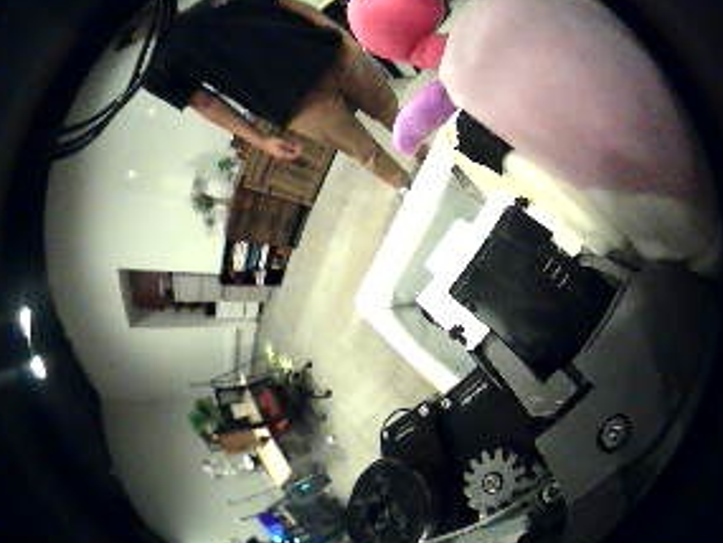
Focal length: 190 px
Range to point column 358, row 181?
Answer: Around 62 inches.
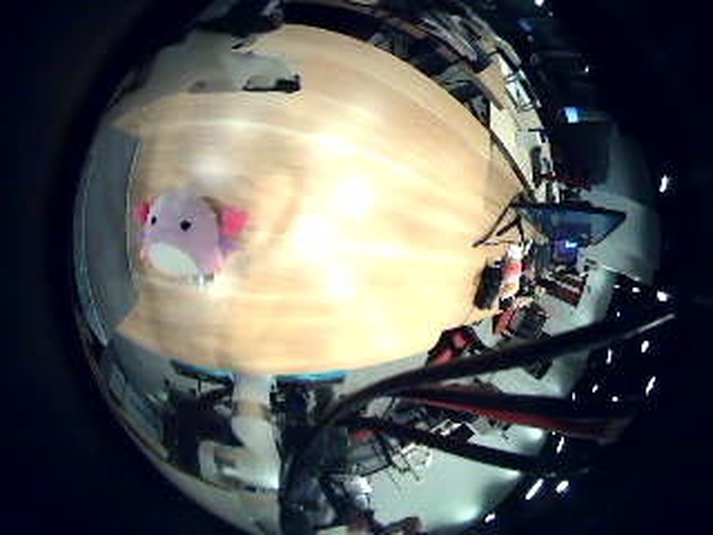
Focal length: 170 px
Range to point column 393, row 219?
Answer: Around 13 inches.
